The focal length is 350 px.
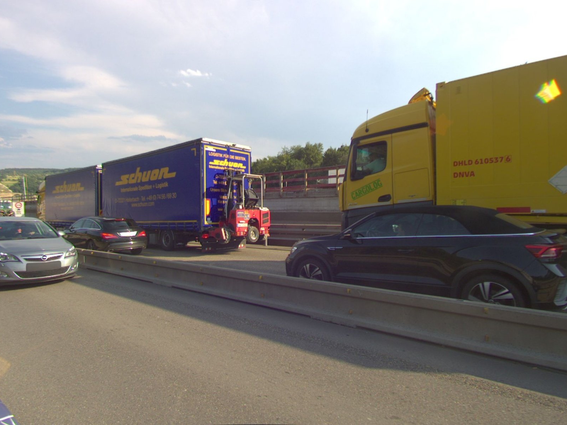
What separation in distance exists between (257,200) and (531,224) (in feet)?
29.7

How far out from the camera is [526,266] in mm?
4314

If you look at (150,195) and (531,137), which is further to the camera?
(150,195)

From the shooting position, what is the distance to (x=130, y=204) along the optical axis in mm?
15348

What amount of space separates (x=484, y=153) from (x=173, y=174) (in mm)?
10182

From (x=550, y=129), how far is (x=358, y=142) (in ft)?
11.3

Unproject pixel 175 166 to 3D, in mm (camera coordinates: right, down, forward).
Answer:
(-4152, -1706, 13233)

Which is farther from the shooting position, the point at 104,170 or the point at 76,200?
the point at 76,200

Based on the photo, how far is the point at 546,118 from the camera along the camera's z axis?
251 inches

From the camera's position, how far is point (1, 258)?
701 cm

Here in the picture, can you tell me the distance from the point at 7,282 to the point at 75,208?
42.6 feet

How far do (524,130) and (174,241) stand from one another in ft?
36.8

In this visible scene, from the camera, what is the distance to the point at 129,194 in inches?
602

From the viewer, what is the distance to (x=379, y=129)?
8.19 metres

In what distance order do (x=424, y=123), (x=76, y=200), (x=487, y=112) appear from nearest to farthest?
1. (x=487, y=112)
2. (x=424, y=123)
3. (x=76, y=200)

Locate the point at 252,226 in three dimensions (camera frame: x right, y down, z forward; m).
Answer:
(-1.18, 0.50, 12.91)

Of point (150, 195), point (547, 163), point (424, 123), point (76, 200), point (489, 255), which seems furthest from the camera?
point (76, 200)

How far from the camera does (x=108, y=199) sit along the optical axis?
54.4ft

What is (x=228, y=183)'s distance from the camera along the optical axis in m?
13.0

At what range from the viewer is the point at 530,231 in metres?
4.44

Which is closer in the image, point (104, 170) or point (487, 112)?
point (487, 112)

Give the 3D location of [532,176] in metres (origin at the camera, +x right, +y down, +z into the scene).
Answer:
(4.30, -0.61, 6.50)

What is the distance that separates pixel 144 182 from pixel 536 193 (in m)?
13.1
